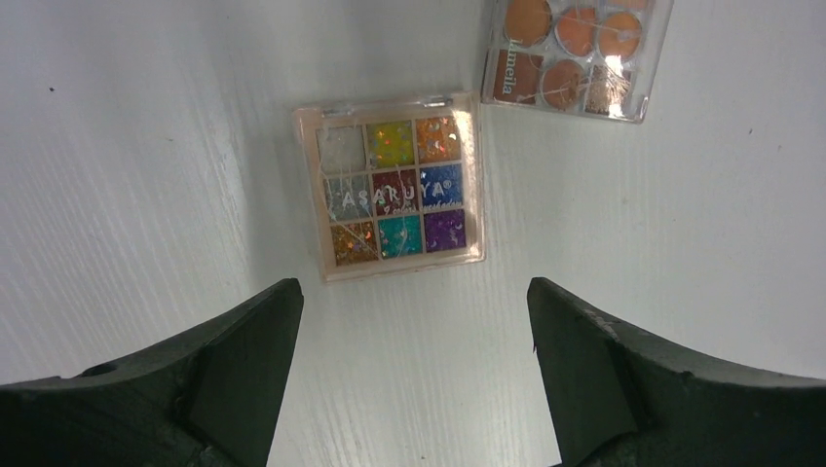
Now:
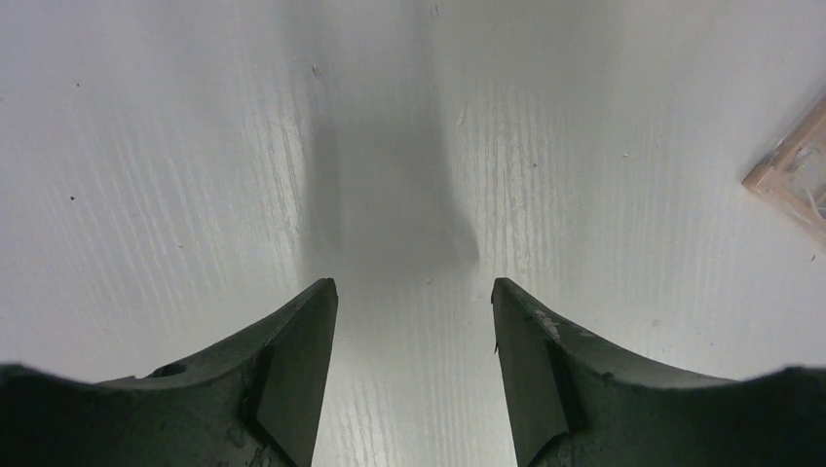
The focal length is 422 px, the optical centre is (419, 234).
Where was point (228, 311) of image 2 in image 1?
[222, 209]
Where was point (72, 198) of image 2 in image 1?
[52, 90]
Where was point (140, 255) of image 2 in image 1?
[129, 151]
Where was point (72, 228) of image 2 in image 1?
[53, 123]
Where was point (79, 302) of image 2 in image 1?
[63, 207]
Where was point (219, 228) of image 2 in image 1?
[211, 118]
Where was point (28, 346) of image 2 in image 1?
[7, 261]
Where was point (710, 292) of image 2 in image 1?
[668, 168]
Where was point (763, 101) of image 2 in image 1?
out of view
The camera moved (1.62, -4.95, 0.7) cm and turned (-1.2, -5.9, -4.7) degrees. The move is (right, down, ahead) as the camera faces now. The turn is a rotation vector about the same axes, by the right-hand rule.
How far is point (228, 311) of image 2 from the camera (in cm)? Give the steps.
Same point in image 1: (222, 209)
Lens distortion: small
With the camera's turn undone = (222, 209) rotated by (1.2, 5.9, 4.7) degrees = (275, 188)
Shift in y = 188 − 311 = -123 px
Pixels from centre = 188 − 234 = -46 px
Depth = (focal length × move down − pixels from centre × move ahead) / shift = (422 × (-4.95) − (-46) × 0.7) / (-123) = (-2088.9 − (-32.2)) / (-123) = -2056.7 / (-123) = 16.7 cm
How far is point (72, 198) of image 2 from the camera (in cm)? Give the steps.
Same point in image 1: (52, 90)
Lens distortion: small
With the camera's turn undone = (52, 90) rotated by (1.2, 5.9, 4.7) degrees = (132, 66)
Shift in y = 66 − 198 = -132 px
Pixels from centre = 66 − 234 = -168 px
Depth = (focal length × move down − pixels from centre × move ahead) / shift = (422 × (-4.95) − (-168) × 0.7) / (-132) = (-2088.9 − (-117.6)) / (-132) = -1971.3 / (-132) = 14.9 cm
